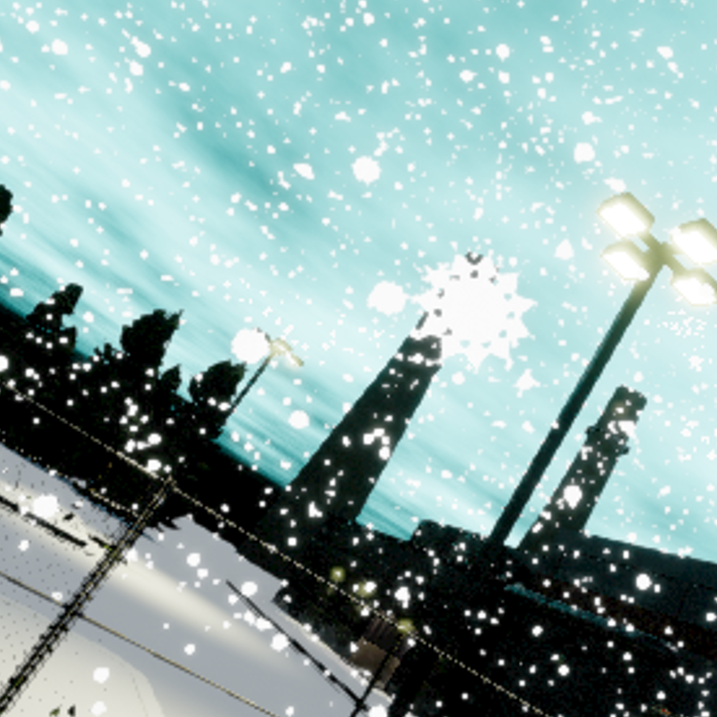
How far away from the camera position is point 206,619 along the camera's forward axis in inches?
1259

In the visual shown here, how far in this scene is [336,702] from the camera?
30.0m

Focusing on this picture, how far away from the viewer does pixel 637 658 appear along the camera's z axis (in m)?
29.3

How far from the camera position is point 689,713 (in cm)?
2692

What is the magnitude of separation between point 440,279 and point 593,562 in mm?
38096

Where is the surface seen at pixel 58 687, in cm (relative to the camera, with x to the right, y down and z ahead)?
(-380, 440, 1218)

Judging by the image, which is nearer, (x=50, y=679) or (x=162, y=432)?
(x=50, y=679)

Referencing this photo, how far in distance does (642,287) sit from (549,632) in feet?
91.2

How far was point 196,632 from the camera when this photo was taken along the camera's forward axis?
27142mm

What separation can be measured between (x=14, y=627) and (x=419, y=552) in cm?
3904

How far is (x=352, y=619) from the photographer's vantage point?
53.2m

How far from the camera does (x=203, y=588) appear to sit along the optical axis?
44.3m

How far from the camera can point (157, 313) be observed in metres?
64.4

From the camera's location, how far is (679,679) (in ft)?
92.3

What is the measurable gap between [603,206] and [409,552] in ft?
141

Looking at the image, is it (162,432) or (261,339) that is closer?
(261,339)

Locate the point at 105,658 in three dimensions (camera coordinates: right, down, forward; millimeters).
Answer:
(-4071, 5126, 15357)

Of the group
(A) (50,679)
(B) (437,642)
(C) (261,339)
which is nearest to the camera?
(C) (261,339)

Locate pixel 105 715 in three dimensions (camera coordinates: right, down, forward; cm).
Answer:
(-319, 478, 1204)

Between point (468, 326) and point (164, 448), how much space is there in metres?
58.2

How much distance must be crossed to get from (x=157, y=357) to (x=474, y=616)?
3207 centimetres

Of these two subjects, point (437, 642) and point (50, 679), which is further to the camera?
point (50, 679)

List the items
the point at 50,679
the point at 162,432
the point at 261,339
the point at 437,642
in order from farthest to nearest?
1. the point at 162,432
2. the point at 50,679
3. the point at 437,642
4. the point at 261,339
